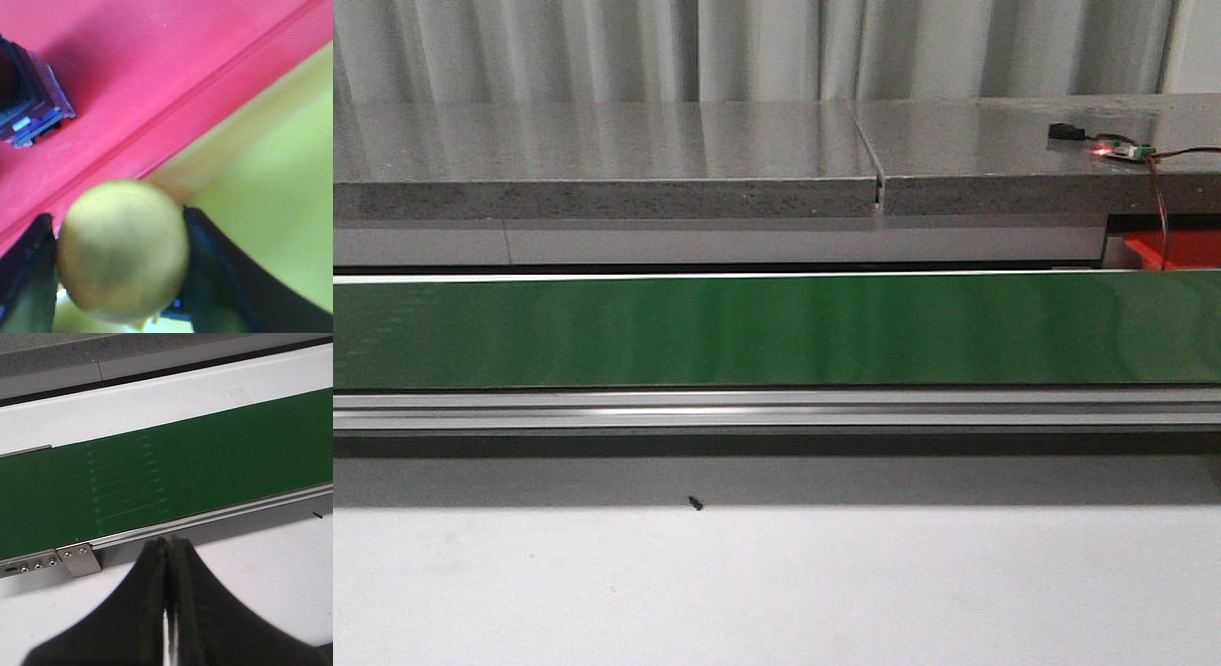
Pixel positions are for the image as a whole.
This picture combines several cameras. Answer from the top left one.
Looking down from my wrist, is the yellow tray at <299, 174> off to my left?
No
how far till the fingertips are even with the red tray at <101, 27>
10.8 cm
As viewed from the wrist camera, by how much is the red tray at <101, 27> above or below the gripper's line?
Up 4.9 cm
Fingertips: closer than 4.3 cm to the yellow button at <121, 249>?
Yes
